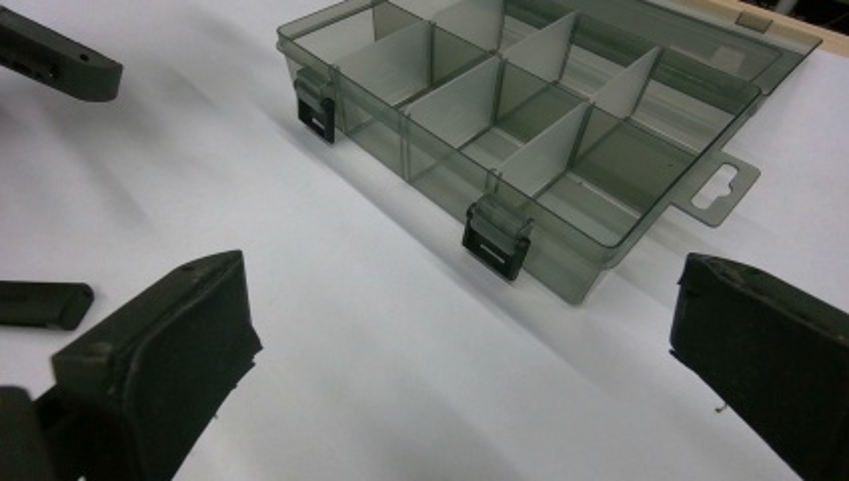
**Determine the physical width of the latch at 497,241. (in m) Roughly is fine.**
0.03 meters

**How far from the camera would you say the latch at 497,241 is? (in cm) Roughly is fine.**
16 centimeters

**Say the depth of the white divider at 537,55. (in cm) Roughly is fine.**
23 centimeters

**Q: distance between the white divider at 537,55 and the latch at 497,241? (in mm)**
124 millimeters

